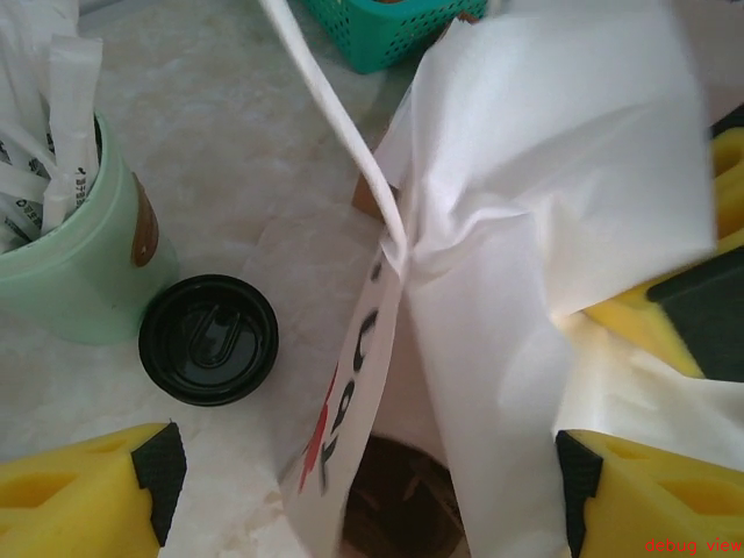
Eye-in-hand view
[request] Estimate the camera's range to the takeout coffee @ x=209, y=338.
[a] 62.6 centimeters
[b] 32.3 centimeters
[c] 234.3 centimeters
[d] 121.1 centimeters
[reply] b
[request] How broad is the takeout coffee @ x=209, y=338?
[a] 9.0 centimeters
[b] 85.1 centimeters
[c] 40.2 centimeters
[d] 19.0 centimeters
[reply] a
